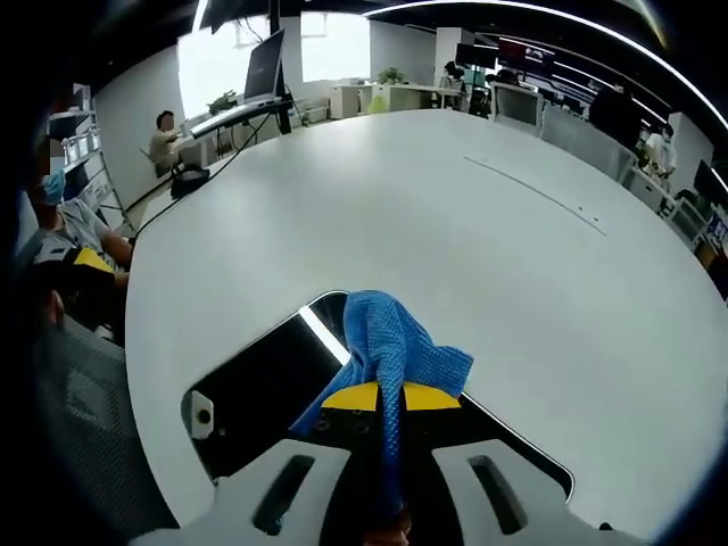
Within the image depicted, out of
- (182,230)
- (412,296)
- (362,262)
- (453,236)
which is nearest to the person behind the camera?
(412,296)

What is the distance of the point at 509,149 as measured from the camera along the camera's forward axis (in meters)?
0.461

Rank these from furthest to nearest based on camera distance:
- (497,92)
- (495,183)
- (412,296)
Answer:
(497,92) → (495,183) → (412,296)

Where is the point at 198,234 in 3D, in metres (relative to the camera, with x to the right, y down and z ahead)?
(-0.228, -0.053, 0.241)

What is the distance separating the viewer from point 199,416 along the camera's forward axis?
0.103 metres

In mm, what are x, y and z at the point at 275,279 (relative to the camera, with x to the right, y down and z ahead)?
(-84, 2, 187)

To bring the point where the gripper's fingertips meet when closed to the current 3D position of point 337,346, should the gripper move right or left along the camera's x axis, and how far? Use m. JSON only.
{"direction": "left", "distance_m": 0.036}

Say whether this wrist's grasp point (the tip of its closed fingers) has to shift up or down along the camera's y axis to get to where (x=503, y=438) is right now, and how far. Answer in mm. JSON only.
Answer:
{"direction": "down", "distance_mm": 36}

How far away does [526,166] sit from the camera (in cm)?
38.4

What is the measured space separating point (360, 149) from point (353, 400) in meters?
0.426

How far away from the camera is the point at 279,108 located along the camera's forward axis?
631mm

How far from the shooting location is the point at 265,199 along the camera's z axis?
0.283m

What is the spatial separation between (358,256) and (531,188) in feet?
1.048

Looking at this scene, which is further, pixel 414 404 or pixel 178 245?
pixel 178 245

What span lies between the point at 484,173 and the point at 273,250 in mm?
332

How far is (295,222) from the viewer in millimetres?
241

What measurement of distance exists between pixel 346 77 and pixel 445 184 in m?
4.824

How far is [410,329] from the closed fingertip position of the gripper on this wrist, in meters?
0.027

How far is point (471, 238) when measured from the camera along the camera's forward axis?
220 millimetres

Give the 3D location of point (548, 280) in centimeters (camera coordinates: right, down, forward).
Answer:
(15.9, 0.3, 18.1)

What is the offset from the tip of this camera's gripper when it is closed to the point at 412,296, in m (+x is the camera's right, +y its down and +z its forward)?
(0.014, -0.041, 0.046)

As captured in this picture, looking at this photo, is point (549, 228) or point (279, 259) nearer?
point (279, 259)

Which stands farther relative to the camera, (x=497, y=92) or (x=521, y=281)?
(x=497, y=92)

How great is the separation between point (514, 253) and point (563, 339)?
0.321 feet

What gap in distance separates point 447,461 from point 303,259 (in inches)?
7.34

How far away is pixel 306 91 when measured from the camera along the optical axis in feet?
10.776

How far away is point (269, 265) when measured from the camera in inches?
7.79
